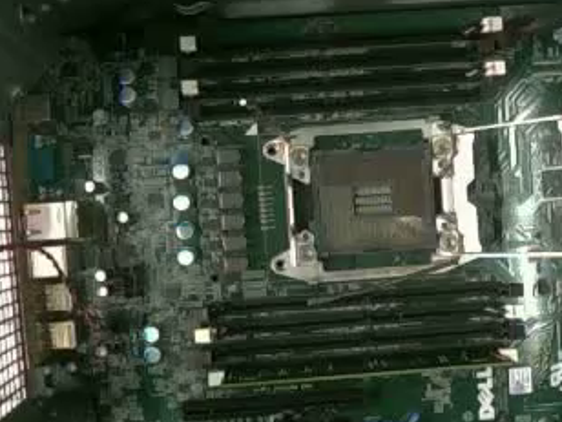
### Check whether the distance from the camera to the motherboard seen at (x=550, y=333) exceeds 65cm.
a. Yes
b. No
b. No

